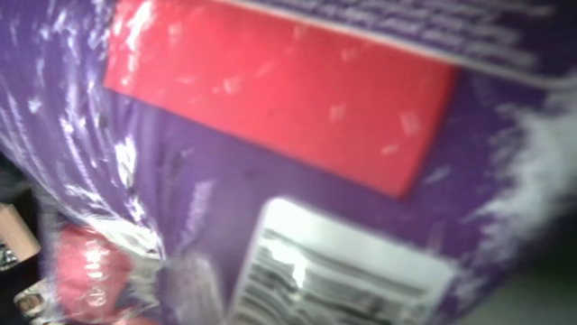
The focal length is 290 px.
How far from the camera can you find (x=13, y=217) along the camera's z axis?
117mm
